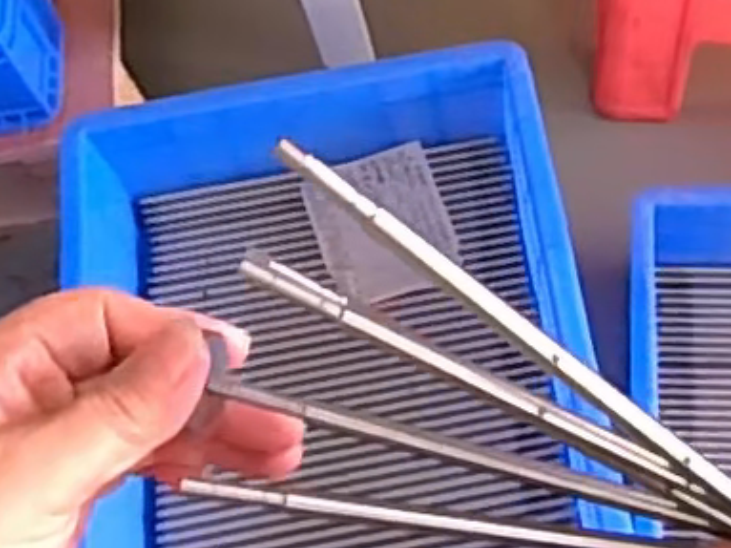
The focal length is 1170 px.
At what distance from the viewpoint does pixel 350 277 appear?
776 millimetres

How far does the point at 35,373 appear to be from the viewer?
13.09 inches

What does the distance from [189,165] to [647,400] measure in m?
0.340

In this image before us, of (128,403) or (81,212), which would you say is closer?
(128,403)

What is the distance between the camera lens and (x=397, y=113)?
0.796m

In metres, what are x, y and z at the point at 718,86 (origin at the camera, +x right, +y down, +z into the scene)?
(0.296, -0.157, 0.953)

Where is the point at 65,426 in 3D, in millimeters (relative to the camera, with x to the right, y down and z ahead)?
(-75, 39, 311)

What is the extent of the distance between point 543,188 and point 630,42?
0.232 metres

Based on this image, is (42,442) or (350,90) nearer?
(42,442)

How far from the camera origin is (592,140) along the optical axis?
0.958 m

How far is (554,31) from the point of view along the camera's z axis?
988 mm

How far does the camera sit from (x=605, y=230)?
95.0 cm

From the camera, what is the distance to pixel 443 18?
0.977 m

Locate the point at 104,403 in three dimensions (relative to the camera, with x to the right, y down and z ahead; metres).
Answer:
(-0.067, 0.033, 0.315)

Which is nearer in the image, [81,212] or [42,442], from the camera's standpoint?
[42,442]

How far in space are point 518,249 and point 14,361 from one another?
50.1cm

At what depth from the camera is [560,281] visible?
68.7 cm

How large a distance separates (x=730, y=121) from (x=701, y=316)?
0.622 feet

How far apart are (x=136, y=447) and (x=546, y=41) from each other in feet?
2.444

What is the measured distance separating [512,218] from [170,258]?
0.231 metres

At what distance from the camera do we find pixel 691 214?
2.619 ft
